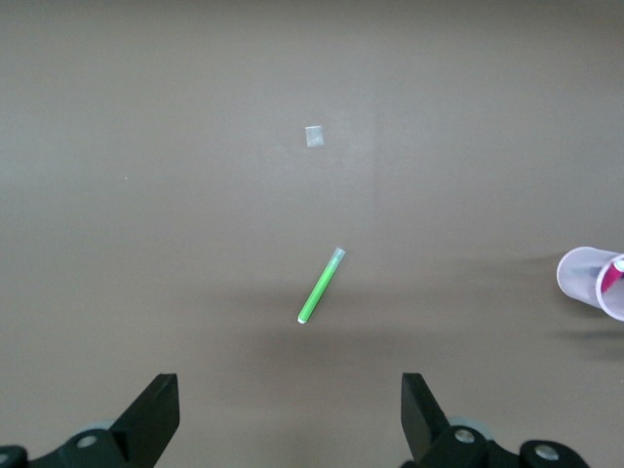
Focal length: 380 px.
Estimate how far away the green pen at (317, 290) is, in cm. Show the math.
True span ≈ 13.5 cm
Endpoints: (299, 323), (342, 248)
Span in the image = √((342 - 299)² + (323 - 248)²) = 86 px
Distance = focal length · true span / span in the image = 380 · 13.5 / 86 = 59.7 cm
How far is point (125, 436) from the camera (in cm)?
11.3
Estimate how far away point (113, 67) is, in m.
0.567
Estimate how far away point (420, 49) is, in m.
0.544
